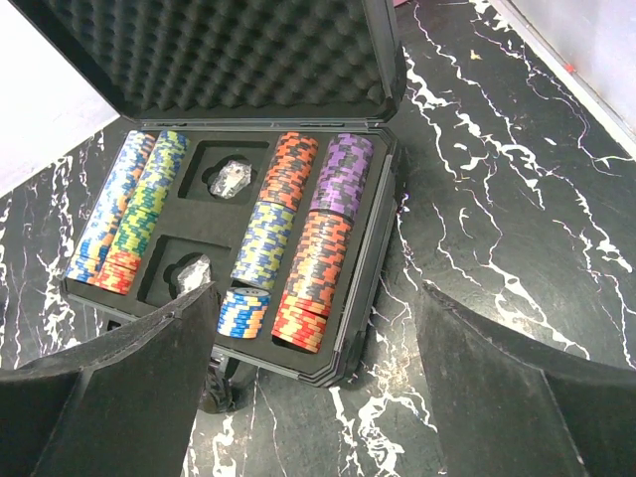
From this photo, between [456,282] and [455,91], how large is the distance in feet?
0.597

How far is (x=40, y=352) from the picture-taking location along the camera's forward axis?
0.469 metres

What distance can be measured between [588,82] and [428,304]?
312 millimetres

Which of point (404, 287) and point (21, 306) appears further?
point (21, 306)

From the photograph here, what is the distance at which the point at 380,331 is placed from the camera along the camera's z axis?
0.314m

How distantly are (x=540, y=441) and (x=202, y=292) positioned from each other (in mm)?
104

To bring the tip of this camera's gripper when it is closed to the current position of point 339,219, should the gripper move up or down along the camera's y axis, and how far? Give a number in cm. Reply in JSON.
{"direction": "up", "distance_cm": 3.7}

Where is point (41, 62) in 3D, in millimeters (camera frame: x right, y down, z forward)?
(-348, -226, 483)

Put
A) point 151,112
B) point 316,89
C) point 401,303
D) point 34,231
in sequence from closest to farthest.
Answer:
point 401,303, point 316,89, point 151,112, point 34,231

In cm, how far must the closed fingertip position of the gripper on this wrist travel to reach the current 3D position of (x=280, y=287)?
15.6

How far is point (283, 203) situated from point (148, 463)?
241 millimetres

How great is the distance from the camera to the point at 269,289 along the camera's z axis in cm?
30.4

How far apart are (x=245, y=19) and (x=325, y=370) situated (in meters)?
0.271

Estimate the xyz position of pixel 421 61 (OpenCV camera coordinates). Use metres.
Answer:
(0.104, -0.182, 0.389)

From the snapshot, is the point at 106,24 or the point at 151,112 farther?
the point at 151,112

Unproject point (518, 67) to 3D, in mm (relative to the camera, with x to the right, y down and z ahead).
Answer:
(178, -156, 344)

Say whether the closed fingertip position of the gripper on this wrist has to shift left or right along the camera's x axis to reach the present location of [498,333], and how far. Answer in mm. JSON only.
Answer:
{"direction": "right", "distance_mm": 46}

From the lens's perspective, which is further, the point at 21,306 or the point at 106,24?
the point at 21,306

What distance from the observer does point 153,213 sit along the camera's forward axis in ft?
1.264

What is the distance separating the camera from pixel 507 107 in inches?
13.17

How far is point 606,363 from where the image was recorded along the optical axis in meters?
0.249

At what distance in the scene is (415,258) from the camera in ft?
1.057

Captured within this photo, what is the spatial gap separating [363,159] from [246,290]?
0.451 ft

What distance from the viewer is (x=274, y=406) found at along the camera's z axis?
329 millimetres

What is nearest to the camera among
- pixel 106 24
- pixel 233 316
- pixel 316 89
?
pixel 233 316

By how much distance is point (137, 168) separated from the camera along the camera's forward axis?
1.378 feet

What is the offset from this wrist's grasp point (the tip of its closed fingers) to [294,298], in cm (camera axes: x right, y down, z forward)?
(-1.6, 2.0, 12.9)
